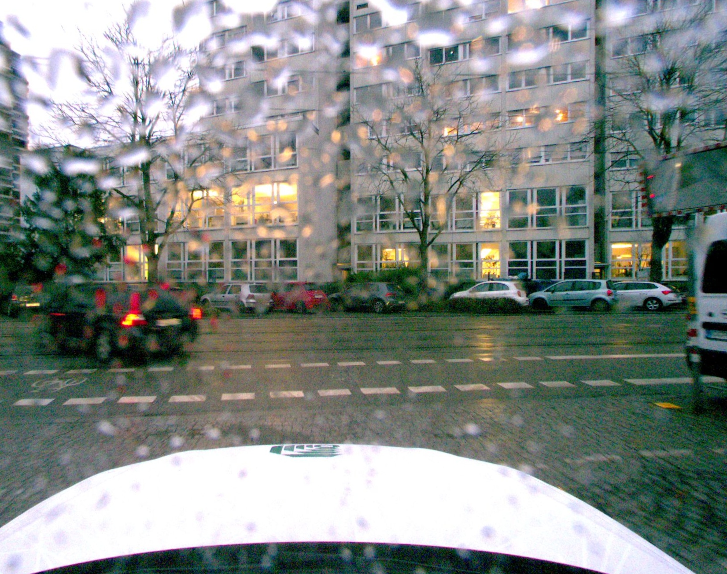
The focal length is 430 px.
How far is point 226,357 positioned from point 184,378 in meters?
1.67

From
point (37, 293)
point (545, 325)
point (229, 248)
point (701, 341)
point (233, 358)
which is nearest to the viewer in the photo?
point (701, 341)

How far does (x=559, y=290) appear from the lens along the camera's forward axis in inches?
916

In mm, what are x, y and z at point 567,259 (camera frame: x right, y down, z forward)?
(13925, -1911, 32386)

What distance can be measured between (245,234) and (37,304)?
13.8m

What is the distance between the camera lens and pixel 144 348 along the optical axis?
288 inches

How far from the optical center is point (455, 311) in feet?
67.3

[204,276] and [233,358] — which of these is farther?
[204,276]

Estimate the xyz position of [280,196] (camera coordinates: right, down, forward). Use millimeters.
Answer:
(-5635, -5929, 27898)

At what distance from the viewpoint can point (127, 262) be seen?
30667mm

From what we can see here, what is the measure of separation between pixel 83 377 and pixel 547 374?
7.84 m

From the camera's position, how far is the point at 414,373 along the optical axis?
24.9ft

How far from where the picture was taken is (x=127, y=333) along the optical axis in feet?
23.7

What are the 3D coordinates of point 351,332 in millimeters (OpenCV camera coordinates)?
(-424, 1303, 12619)

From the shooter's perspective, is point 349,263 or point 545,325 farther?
point 349,263

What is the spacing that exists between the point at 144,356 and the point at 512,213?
34.2 metres

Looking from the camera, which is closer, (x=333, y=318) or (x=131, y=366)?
(x=131, y=366)

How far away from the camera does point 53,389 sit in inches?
234

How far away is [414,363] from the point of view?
8290 millimetres

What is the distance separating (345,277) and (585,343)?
21.5m

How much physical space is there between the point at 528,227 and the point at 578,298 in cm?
1130

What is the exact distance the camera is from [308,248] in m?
28.4

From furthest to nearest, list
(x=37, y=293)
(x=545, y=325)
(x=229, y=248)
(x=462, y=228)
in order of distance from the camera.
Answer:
1. (x=462, y=228)
2. (x=229, y=248)
3. (x=37, y=293)
4. (x=545, y=325)
